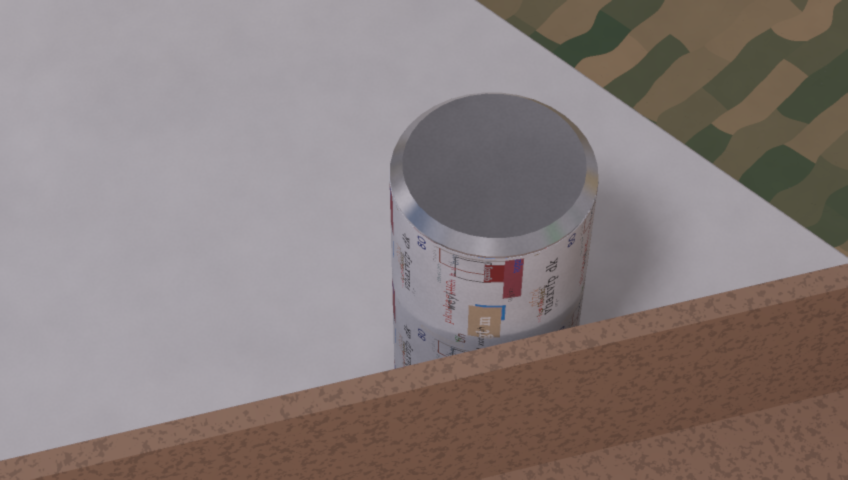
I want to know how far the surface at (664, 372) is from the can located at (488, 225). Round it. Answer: 10 cm
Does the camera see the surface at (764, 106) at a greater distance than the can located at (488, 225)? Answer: yep
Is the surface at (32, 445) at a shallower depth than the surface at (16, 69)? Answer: yep
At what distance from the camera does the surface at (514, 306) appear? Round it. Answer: 55 cm
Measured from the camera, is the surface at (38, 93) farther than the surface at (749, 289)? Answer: yep
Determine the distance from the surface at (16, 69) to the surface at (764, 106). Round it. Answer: 105 cm
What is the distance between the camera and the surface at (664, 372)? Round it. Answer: 58 cm
